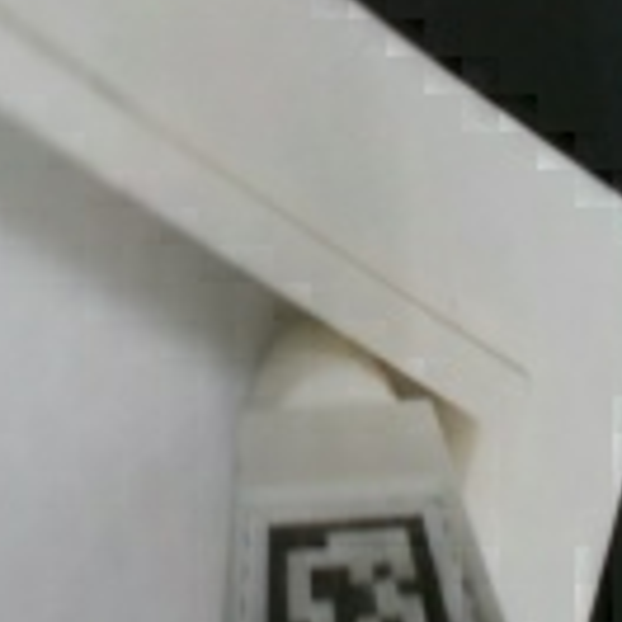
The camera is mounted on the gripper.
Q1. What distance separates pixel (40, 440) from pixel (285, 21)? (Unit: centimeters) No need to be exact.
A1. I get 7cm.

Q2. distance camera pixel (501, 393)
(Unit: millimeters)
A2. Its depth is about 124mm.

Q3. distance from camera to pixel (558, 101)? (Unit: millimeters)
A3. About 148mm.

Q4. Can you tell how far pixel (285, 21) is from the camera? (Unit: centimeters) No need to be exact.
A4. It's 11cm away.

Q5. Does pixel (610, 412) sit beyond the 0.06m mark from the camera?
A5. yes

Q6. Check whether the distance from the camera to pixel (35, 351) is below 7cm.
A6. no

